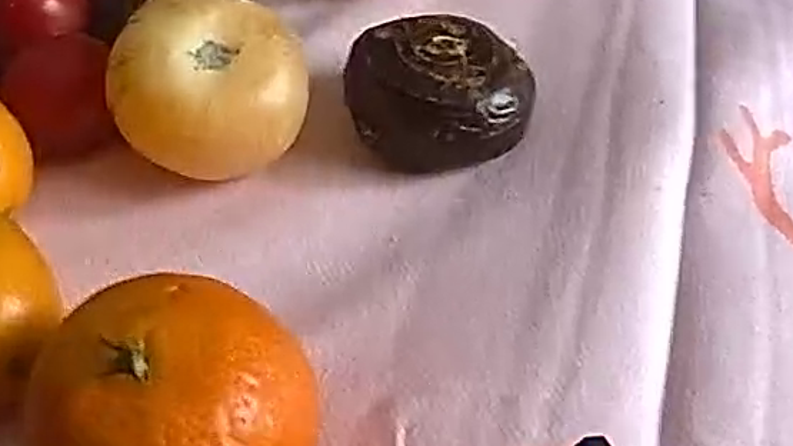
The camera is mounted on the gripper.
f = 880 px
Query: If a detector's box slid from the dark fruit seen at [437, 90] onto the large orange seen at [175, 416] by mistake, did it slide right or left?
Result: left
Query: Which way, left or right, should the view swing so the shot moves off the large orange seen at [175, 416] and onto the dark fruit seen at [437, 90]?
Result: right
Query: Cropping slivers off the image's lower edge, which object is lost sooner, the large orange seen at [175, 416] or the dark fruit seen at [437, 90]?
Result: the large orange
